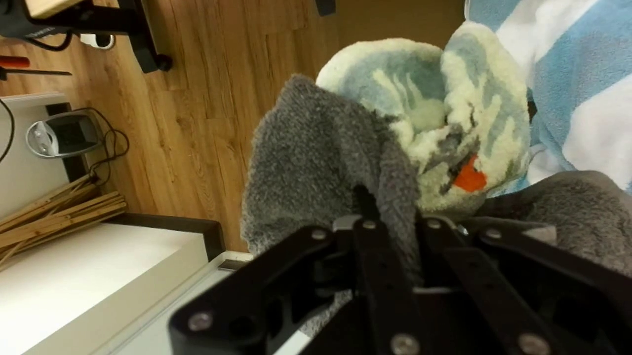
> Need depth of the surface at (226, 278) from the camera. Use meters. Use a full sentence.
The surface at (226, 278) has a depth from the camera of 0.100 m.
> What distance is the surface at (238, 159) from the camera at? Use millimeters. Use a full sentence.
The estimated depth of the surface at (238, 159) from the camera is 1467 mm.
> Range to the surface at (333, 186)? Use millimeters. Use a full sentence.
Seen from the camera, the surface at (333, 186) lies at a depth of 159 mm.
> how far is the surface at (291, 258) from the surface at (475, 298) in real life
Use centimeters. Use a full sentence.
The surface at (475, 298) and the surface at (291, 258) sit about 5.1 cm from each other.
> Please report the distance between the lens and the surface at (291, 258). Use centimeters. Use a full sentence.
Measured from the camera, the surface at (291, 258) is 10.9 cm away.
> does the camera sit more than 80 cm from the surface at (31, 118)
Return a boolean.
True
